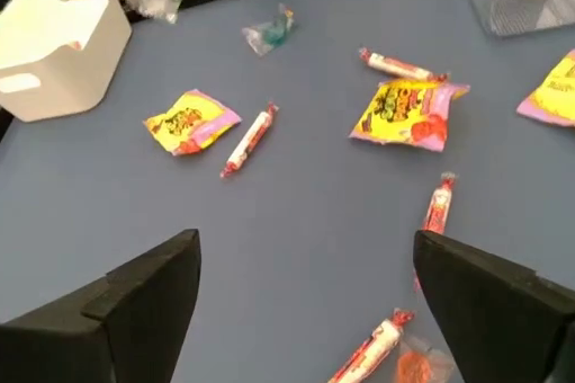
Input: If I want the fingers aimed exactly at the white bin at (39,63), how do I shift them without going forward? Answer in a sentence.
Output: 25.9 centimeters to the left and 5.0 centimeters up should do it.
Input: Relative to the gripper, how far over to the left or right is the yellow packet at (185,128)? Answer in a sentence.
Output: My estimate is 10.1 centimeters to the left.
Input: How far past the fingertips, in the pointing direction, is the white bin? Tell me briefly.
Output: 30.4 centimeters from the fingertips.
